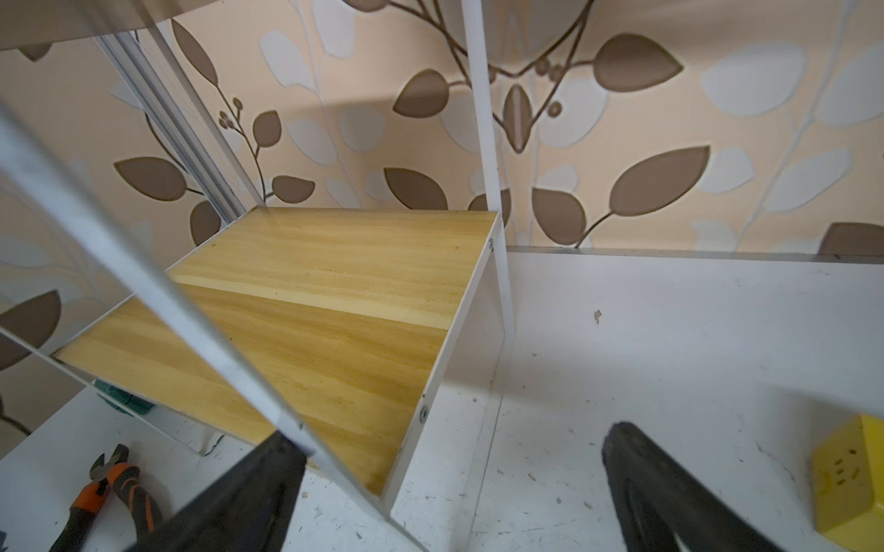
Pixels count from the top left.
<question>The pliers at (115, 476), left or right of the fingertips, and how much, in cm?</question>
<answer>33.8 centimeters left to line up with the pliers at (115, 476).</answer>
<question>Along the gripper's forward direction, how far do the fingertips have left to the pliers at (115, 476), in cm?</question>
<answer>About 12.7 centimeters.</answer>
